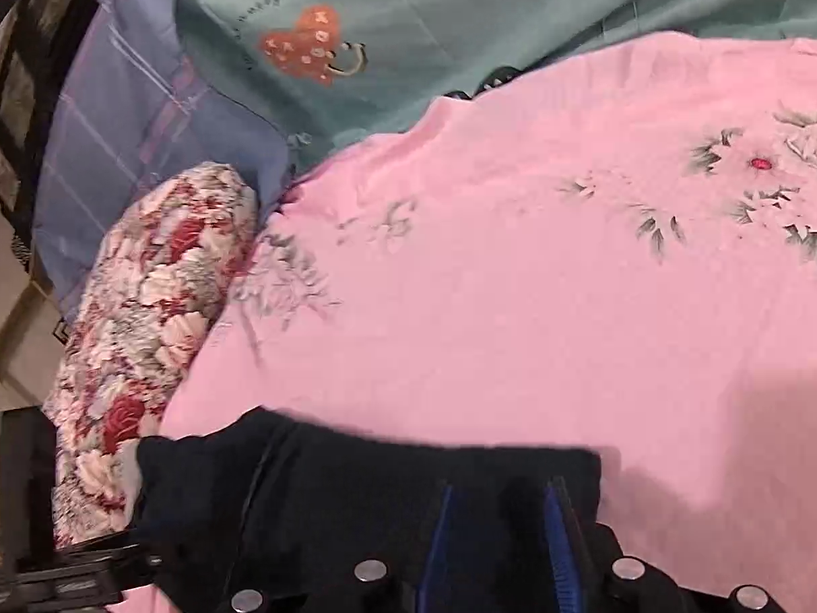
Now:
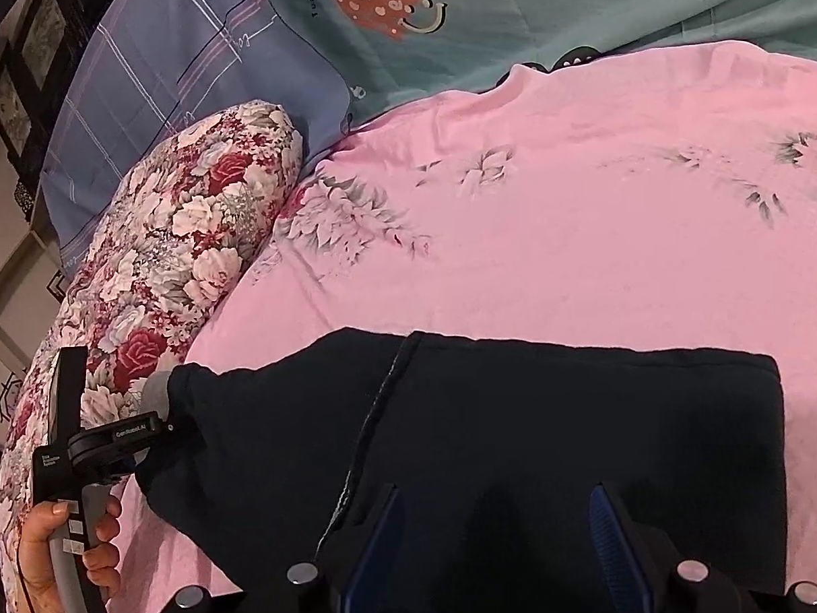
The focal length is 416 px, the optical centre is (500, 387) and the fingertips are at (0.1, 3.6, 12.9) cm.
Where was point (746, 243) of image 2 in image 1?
[631, 283]
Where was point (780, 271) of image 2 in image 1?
[660, 319]
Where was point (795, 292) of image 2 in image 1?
[673, 346]
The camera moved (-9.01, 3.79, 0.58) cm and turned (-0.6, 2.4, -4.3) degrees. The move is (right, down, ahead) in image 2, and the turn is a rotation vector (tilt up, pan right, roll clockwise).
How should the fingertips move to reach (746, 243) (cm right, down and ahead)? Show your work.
Same point in image 1: (631, 283)
Lens distortion: too large to triangulate
Depth ≈ 21.8 cm
Right of the camera ≈ 15.6 cm
Down from the camera ≈ -9.1 cm
From the fingertips = (right, down, depth) − fingertips = (15.6, -9.1, 21.8) − (0.1, 3.6, 12.9) = (15.5, -12.7, 8.9) cm
Between the fingers? no
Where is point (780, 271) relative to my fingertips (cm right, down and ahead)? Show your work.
Same point in image 1: (660, 319)
Lens distortion: too large to triangulate
Depth ≈ 20.0 cm
Right of the camera ≈ 16.8 cm
Down from the camera ≈ -6.9 cm
From the fingertips = (right, down, depth) − fingertips = (16.8, -6.9, 20.0) − (0.1, 3.6, 12.9) = (16.7, -10.5, 7.1) cm
Between the fingers? no
